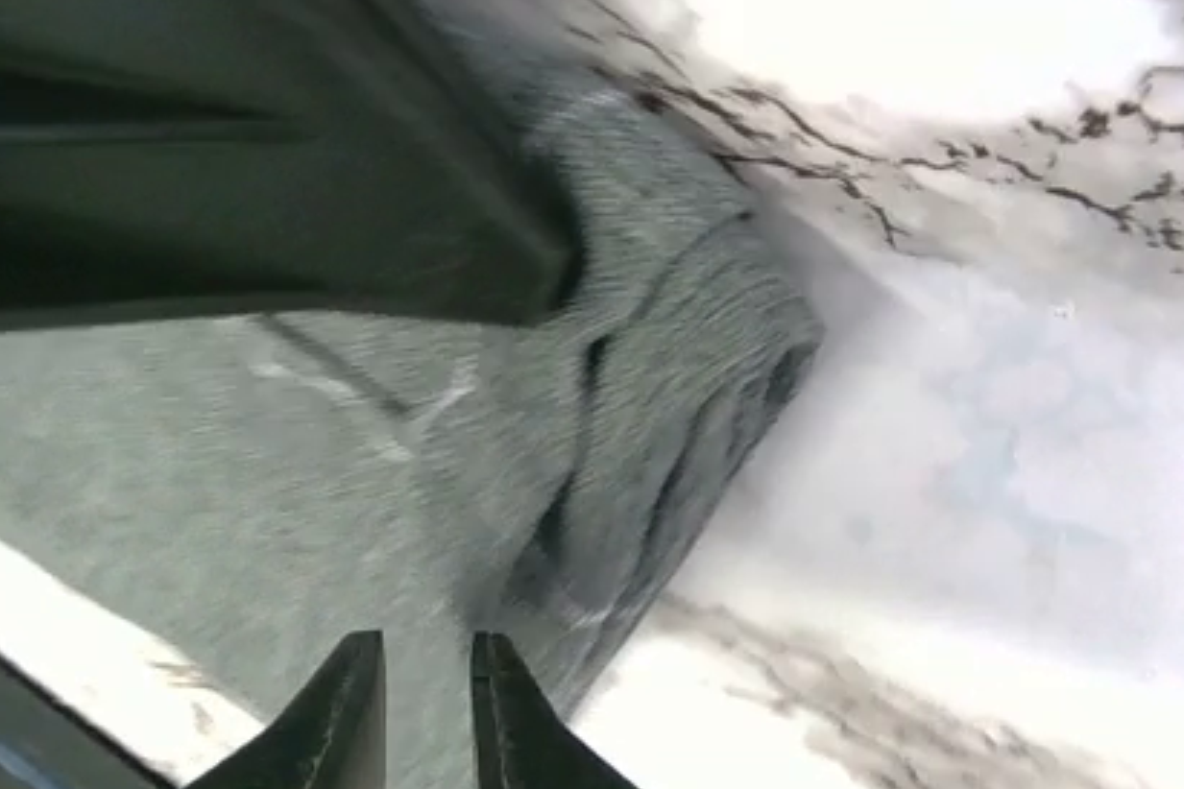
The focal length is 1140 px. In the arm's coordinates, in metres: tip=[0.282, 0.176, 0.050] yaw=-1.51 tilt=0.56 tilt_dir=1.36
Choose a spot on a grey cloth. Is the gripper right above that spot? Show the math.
Grey cloth: at (266, 488)
Spot straight below the gripper: (523, 542)
Error right in the image ≈ -0.054 m
Error up in the image ≈ -0.016 m (as if seen from straight overhead; perspective puts the point's pixel above the landing spot)
Image right, in the arm's axes = (cos(yaw), sin(yaw)) = (cos(-1.51), sin(-1.51)) = (0.061, -0.998)
Image up, in the arm's axes = (-sin(yaw), cos(yaw)) = (0.998, 0.061)
Move = error right × image right + error up × image up = -0.054 × (0.061, -0.998) + (-0.016) × (0.998, 0.061) = (-0.019, 0.053) m
New position = tip + move = (0.282, 0.176) + (-0.019, 0.053) = (0.263, 0.229) m
Length of the move = √((-0.019)² + 0.053²) = 0.056 m
Lined up (within 0.02 m)? 0.056 ≥ 0.02, so no
